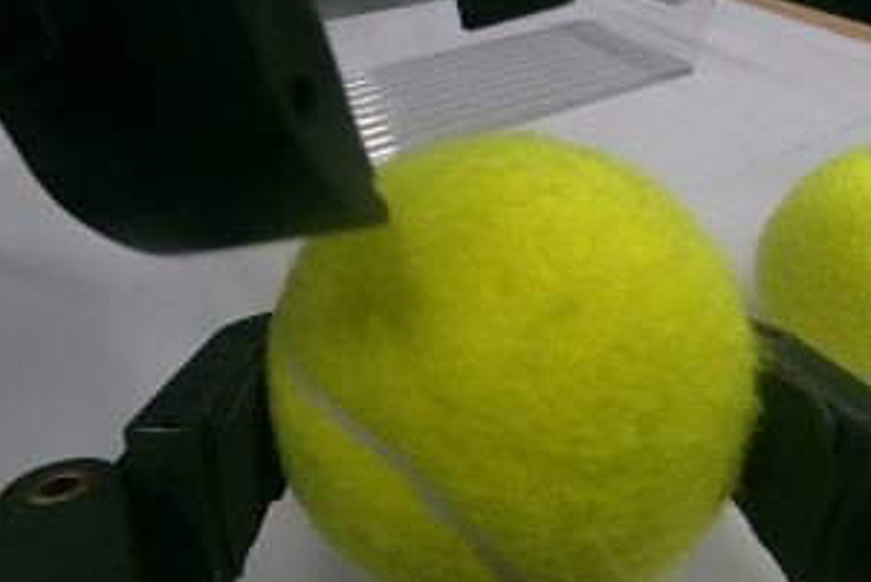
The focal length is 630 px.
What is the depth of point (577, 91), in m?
0.318
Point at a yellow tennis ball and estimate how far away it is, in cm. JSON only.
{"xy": [510, 354], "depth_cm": 6.3}
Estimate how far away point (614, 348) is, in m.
0.063
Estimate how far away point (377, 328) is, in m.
0.066
